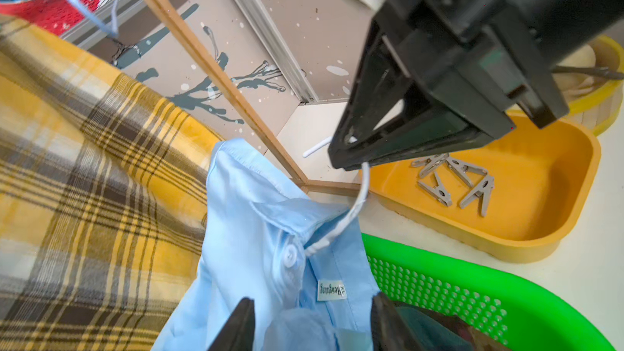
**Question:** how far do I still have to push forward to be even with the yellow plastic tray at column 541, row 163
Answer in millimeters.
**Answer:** about 226 millimeters

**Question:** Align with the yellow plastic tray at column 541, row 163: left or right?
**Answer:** right

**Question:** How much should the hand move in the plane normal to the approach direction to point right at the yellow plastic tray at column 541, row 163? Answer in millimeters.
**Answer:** right: 294 millimeters, down: 63 millimeters

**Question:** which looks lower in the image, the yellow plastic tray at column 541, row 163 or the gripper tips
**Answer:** the gripper tips

